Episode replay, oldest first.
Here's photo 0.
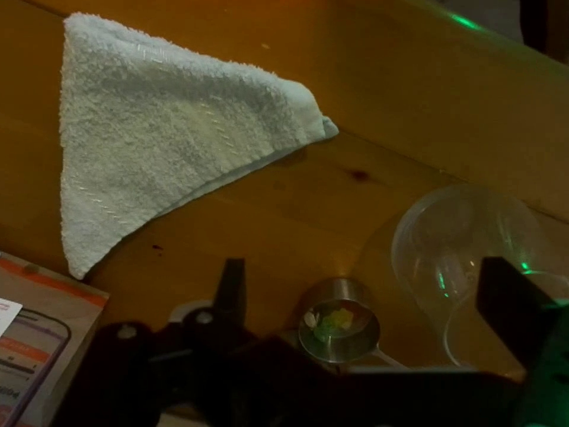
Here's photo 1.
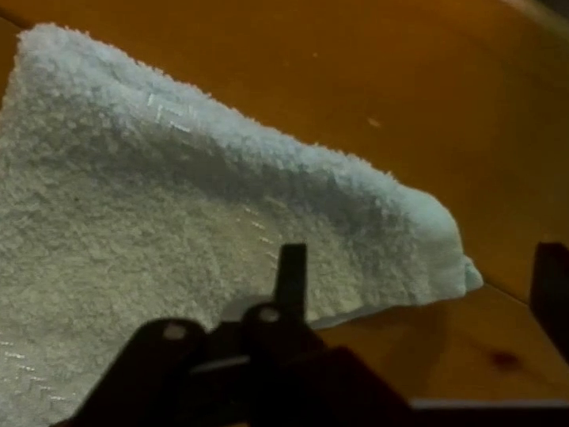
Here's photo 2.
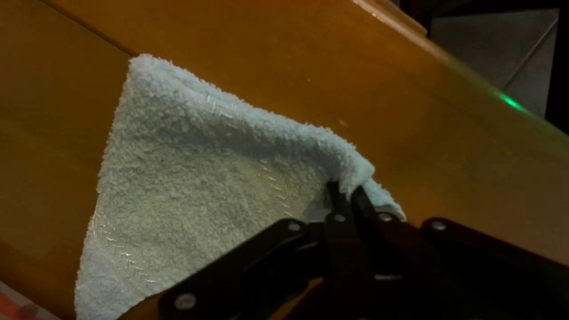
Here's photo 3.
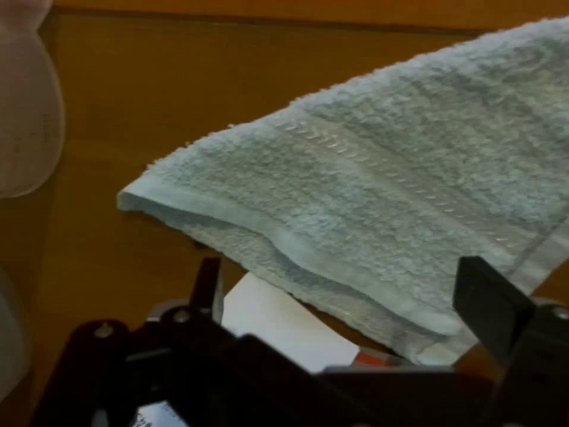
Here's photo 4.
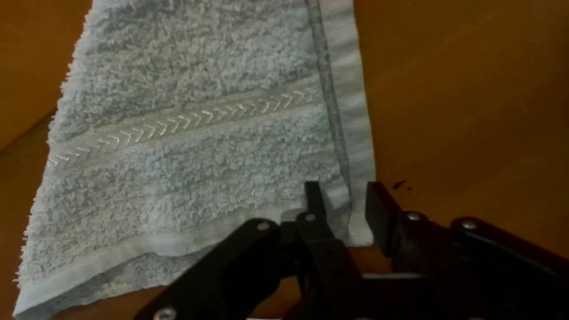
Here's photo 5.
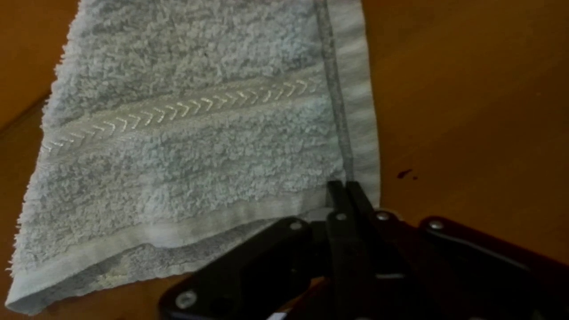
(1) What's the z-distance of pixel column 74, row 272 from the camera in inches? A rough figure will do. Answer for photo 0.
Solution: 13in.
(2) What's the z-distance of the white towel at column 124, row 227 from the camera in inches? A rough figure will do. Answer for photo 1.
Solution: 8in.
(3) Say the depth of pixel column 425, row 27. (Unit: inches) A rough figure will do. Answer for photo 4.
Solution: 6in.
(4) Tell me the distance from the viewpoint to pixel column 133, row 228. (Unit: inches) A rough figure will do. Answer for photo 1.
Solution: 8in.
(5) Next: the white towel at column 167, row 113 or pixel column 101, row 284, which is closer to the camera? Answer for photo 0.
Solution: The white towel at column 167, row 113.
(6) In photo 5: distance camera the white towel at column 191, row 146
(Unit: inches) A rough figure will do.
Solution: 6in.
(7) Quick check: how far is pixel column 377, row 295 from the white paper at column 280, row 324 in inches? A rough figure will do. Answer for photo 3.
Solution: 2in.
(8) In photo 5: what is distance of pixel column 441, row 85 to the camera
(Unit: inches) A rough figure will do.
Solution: 6in.
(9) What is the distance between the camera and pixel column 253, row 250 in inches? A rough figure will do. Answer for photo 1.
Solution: 8in.
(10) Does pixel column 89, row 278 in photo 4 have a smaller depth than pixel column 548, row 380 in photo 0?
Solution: No.
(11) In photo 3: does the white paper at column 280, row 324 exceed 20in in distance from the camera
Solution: No.
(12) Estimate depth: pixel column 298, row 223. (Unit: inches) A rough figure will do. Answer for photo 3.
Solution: 10in.
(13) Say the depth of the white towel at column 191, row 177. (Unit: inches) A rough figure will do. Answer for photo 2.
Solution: 7in.
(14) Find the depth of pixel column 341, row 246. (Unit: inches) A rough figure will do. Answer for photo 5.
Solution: 4in.
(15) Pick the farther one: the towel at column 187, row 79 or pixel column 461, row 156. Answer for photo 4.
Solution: Pixel column 461, row 156.
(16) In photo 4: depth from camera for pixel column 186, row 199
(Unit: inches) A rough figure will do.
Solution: 7in.
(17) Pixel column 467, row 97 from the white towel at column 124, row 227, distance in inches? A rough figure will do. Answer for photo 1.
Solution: 5in.
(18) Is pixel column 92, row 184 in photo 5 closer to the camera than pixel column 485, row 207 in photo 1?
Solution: Yes.
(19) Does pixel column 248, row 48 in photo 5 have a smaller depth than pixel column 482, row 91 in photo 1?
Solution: Yes.
